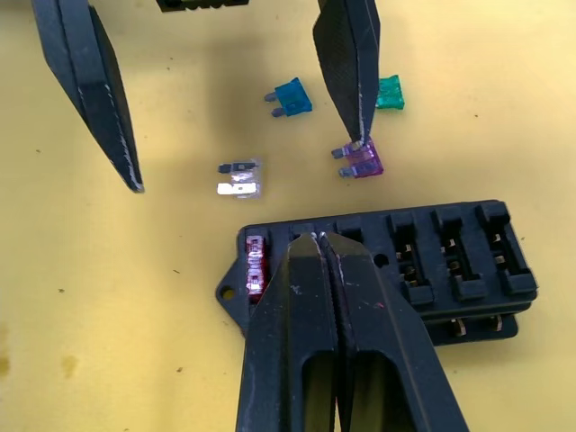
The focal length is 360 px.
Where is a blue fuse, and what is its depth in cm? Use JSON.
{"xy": [292, 96], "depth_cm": 16.6}
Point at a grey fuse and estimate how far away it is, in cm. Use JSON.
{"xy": [238, 178], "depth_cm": 15.1}
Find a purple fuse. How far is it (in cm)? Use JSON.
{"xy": [362, 160], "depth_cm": 15.4}
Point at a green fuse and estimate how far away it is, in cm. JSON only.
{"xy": [390, 93], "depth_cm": 16.9}
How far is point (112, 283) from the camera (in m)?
0.135
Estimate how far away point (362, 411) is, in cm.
6.2
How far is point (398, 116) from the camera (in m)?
0.170
